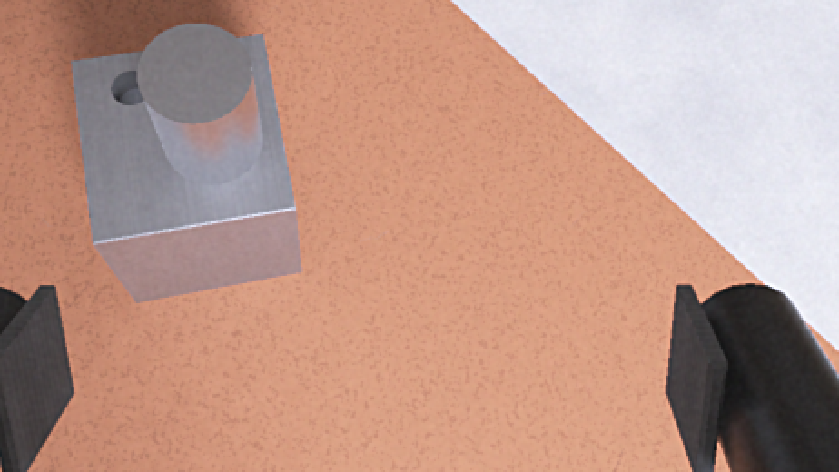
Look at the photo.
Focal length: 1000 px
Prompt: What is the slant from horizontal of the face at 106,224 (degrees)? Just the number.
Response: 0

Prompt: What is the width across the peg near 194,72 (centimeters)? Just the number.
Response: 3.1

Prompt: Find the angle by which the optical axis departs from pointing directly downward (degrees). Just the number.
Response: 18

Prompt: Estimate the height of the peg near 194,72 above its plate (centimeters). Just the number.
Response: 4.7

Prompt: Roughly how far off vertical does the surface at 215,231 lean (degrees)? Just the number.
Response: 1

